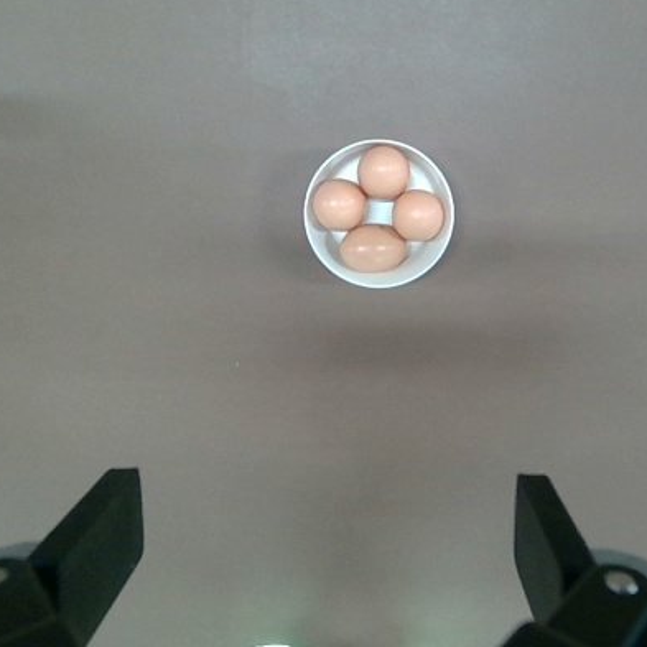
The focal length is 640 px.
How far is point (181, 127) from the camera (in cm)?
54.5
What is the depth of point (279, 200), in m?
0.56
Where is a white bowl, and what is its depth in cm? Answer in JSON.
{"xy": [341, 165], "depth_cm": 52.6}
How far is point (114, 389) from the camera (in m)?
0.60
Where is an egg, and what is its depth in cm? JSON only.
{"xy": [384, 165], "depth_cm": 49.4}
